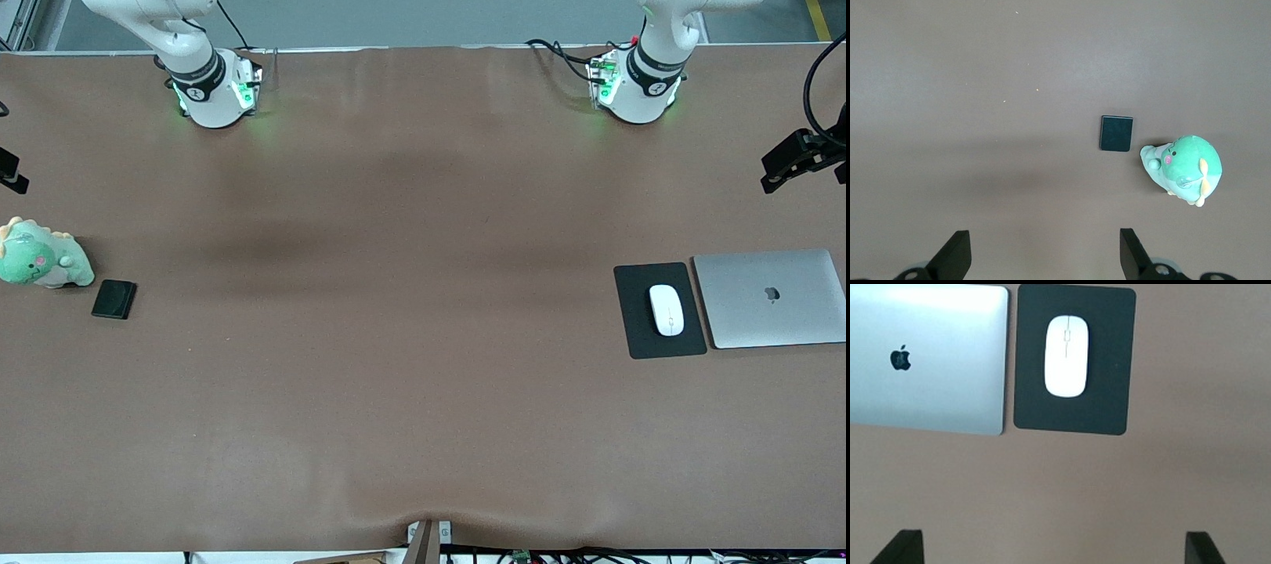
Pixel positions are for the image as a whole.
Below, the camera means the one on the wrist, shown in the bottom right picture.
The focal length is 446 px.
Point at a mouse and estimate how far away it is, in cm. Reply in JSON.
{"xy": [1066, 355], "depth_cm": 62.2}
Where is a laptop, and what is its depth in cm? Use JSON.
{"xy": [900, 353], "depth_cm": 63.1}
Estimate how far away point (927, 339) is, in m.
0.62
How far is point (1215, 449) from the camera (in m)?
0.64
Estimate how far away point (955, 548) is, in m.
0.68
